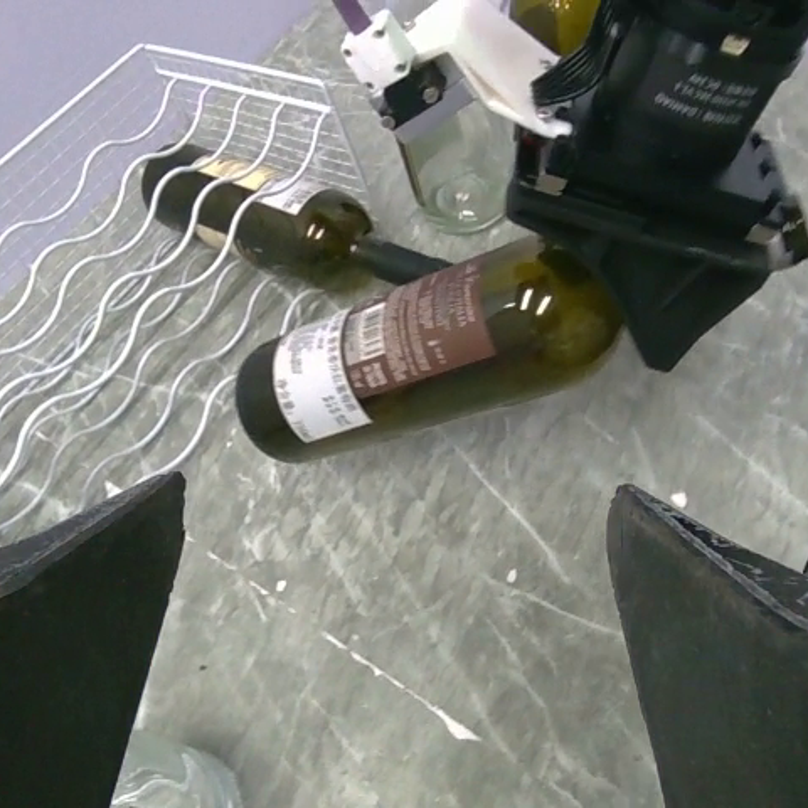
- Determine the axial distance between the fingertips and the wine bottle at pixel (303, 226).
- 35.1 cm
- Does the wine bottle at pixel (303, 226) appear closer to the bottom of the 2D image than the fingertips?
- no
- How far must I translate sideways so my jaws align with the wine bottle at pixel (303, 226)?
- 8.4 cm to the left
